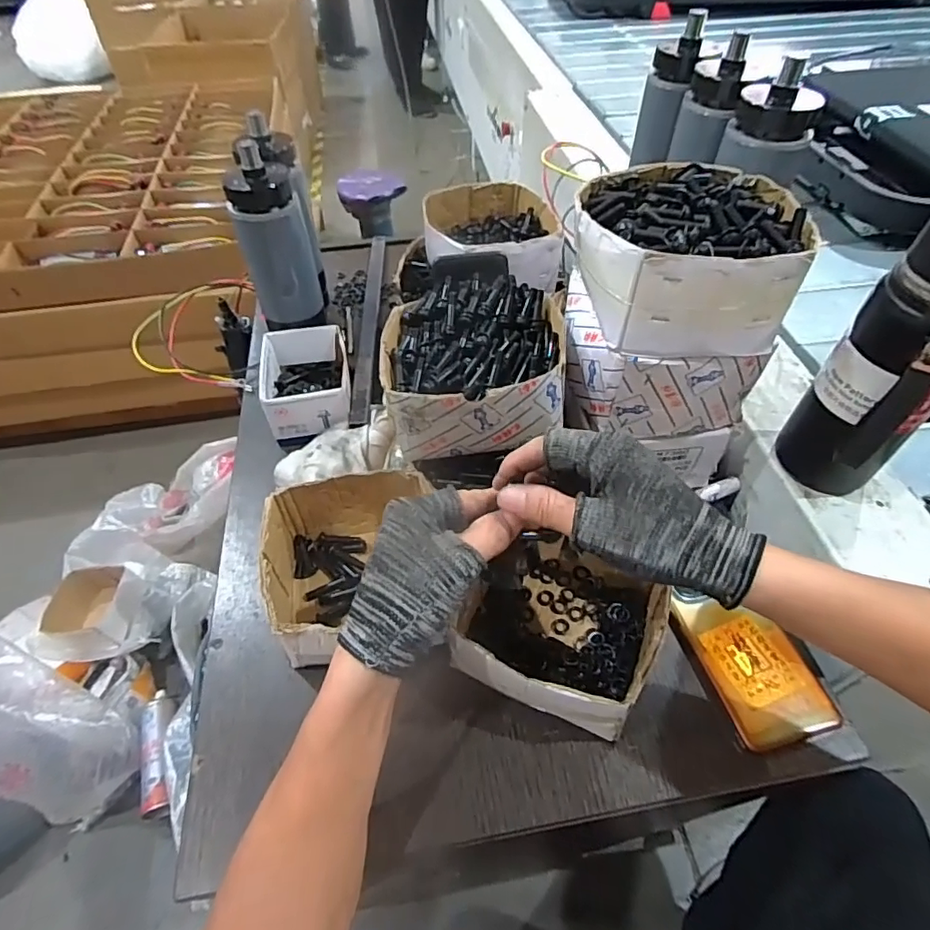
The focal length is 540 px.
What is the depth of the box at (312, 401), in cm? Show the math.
Endpoints: (299, 328), (299, 440)
True size ≈ 12.7 cm
Size in the image = 440 − 328 = 112 px
Distance from the camera = focal length × true size ÷ size in the image = 540 × 12.7 ÷ 112 = 61.2 cm
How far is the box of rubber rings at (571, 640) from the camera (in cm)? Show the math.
Endpoints: (473, 591), (649, 674)
True size ≈ 15.0 cm
Size in the image = √((649 − 473)² + (674 − 591)²) = 195 px
Distance from the camera = focal length × true size ÷ size in the image = 540 × 15.0 ÷ 195 = 41.5 cm
